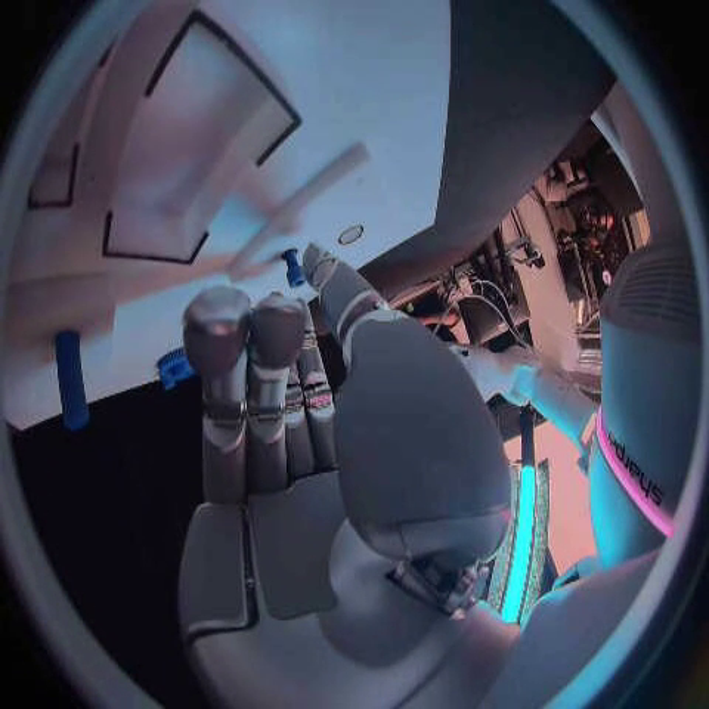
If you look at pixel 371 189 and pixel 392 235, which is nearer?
pixel 371 189

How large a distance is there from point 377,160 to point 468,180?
12.6 centimetres

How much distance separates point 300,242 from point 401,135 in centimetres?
8.6

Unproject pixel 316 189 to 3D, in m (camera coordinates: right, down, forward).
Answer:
(-0.019, -0.072, 0.094)

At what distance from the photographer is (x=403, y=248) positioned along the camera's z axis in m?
0.27

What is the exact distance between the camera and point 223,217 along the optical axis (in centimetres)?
7.8

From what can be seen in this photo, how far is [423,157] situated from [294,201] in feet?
0.29

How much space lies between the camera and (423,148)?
95mm

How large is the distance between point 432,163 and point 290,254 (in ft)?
0.38

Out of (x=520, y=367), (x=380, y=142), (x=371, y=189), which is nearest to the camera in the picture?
(x=380, y=142)

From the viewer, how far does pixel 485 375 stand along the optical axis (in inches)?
13.75

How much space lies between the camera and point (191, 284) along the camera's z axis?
0.343 feet

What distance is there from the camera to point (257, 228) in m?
0.10

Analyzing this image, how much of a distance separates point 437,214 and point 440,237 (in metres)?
0.10

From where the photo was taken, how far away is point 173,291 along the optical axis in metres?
0.10

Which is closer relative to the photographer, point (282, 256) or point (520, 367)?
point (282, 256)

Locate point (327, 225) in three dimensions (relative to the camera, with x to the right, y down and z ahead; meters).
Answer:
(-0.017, -0.072, 0.128)

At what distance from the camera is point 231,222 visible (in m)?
0.08

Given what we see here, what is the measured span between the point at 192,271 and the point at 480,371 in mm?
434

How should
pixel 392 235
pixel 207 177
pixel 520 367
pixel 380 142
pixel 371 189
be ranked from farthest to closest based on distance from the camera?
pixel 520 367
pixel 392 235
pixel 371 189
pixel 380 142
pixel 207 177

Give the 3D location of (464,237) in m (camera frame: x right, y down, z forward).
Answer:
(0.229, -0.188, 0.338)

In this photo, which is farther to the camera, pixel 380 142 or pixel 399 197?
pixel 399 197

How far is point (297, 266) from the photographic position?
0.427ft
